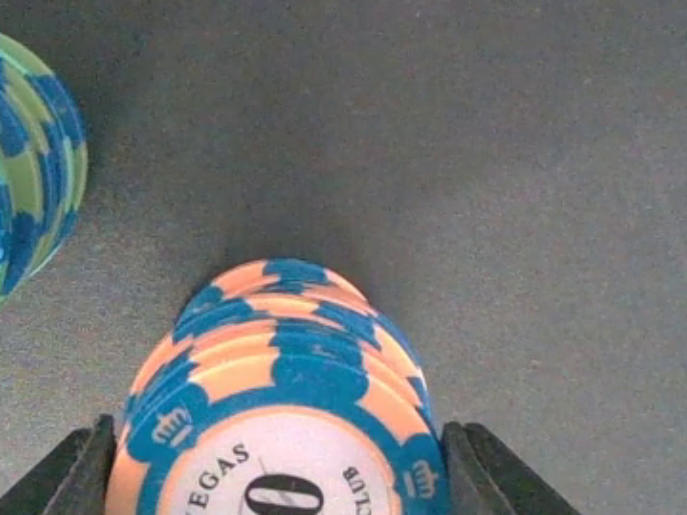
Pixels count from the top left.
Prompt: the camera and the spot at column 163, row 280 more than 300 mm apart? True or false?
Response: false

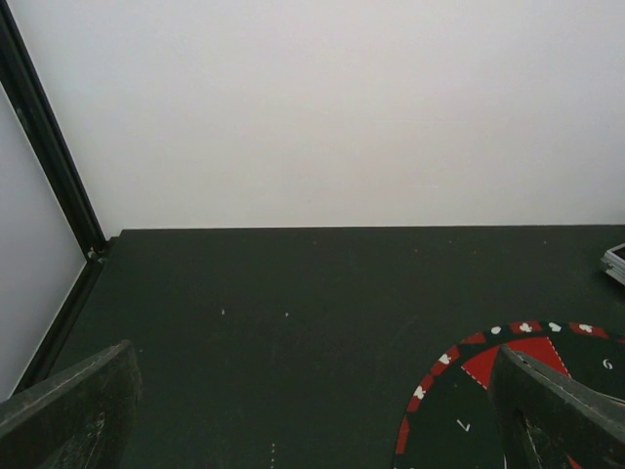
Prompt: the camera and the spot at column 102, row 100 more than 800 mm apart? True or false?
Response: false

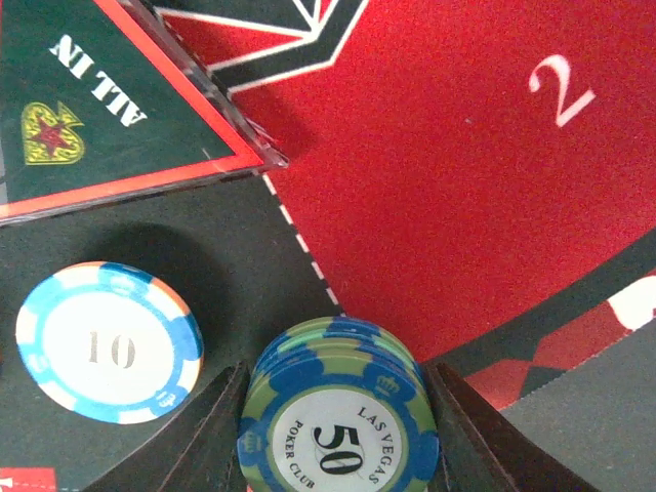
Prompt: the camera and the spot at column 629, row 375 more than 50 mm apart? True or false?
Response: true

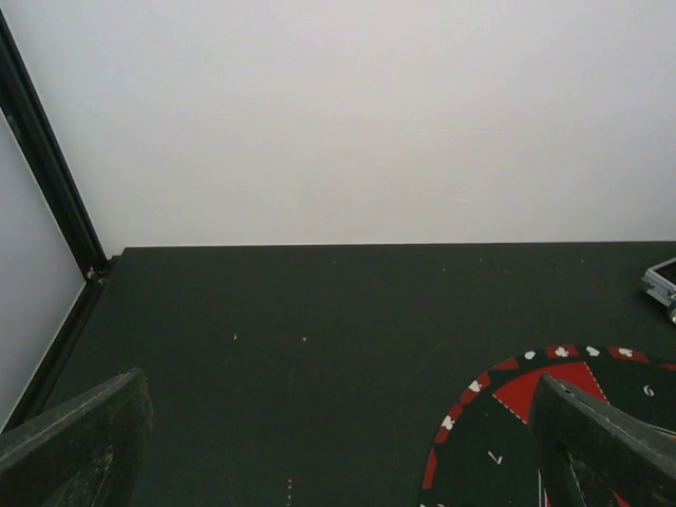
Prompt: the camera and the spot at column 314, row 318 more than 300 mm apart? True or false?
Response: true

